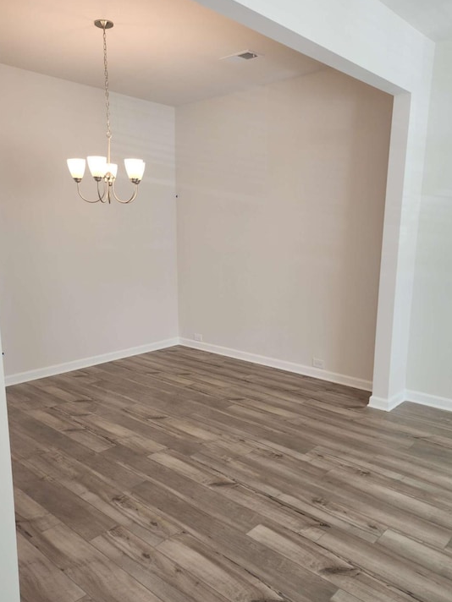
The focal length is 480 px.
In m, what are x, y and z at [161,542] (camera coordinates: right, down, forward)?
(-0.31, 1.16, 2.23)

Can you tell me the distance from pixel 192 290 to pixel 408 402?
2.84 metres

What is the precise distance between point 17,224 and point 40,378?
1.51m

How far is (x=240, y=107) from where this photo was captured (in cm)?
512

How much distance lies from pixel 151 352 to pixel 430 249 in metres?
3.28

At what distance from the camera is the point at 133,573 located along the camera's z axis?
2027 mm

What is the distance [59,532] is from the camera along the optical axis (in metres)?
2.30

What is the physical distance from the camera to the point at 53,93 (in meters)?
4.60

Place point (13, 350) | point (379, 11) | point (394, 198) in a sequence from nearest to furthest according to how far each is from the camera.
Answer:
point (379, 11) → point (394, 198) → point (13, 350)

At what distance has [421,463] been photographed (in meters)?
3.07

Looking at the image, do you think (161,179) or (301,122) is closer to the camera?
(301,122)

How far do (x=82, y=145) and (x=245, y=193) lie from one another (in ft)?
5.75

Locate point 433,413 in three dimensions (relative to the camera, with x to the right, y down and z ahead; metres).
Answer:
(1.69, 0.92, 3.90)

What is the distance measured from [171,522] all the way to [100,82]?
13.7 ft

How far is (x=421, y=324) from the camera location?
4042 mm

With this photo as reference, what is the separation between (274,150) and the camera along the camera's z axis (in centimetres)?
491

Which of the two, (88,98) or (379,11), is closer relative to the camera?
(379,11)

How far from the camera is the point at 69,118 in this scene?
4.74m

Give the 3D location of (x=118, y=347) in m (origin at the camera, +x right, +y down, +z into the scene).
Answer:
(-1.23, 0.53, 5.43)

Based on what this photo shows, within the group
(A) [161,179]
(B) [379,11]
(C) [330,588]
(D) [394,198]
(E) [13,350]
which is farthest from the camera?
(A) [161,179]

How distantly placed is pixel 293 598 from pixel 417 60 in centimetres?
357

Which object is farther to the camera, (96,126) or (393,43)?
(96,126)

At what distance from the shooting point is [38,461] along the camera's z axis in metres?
3.01
